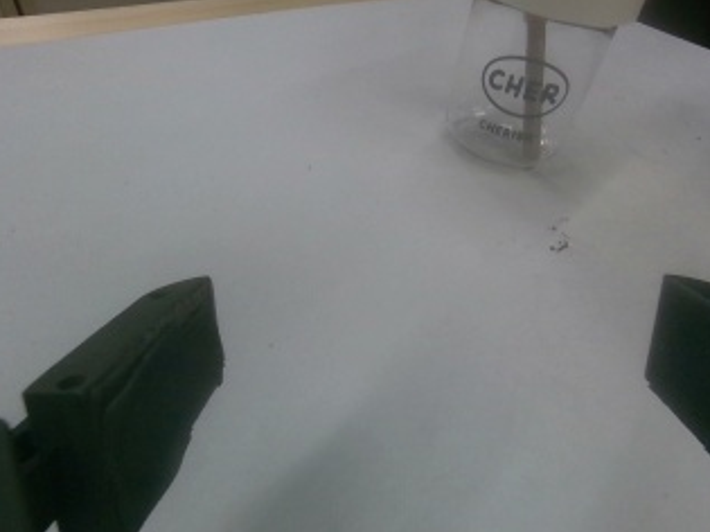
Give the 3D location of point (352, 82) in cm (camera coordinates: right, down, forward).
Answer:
(-0.1, -12.5, 33.3)

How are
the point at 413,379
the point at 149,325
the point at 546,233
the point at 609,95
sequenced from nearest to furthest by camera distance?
the point at 149,325
the point at 413,379
the point at 546,233
the point at 609,95

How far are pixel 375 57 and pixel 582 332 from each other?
264 mm

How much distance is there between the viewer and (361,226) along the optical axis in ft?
0.75

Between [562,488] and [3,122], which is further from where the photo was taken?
[3,122]

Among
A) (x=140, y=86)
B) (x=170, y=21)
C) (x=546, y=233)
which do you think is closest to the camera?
(x=546, y=233)

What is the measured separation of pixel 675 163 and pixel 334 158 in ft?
0.74

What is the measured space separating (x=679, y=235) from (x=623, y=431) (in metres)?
0.14

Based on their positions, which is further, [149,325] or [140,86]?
[140,86]

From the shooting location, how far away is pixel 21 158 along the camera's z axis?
0.24m

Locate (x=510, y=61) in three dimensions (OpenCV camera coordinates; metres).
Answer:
(0.075, -0.098, 0.230)

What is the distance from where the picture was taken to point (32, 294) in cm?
18.1

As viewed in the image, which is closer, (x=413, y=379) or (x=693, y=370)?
(x=693, y=370)

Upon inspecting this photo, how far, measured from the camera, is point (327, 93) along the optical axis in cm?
31.6

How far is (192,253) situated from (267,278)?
3.3 cm

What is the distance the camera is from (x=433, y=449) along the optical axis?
15.3 cm

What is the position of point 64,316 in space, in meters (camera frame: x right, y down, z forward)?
(-0.100, 0.018, 0.175)

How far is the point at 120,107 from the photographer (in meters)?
0.28

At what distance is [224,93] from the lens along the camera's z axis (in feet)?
0.99

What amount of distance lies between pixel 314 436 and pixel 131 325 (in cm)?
9.1

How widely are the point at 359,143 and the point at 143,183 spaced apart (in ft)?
0.38

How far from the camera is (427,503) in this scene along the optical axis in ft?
0.46

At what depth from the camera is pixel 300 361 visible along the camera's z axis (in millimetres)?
171
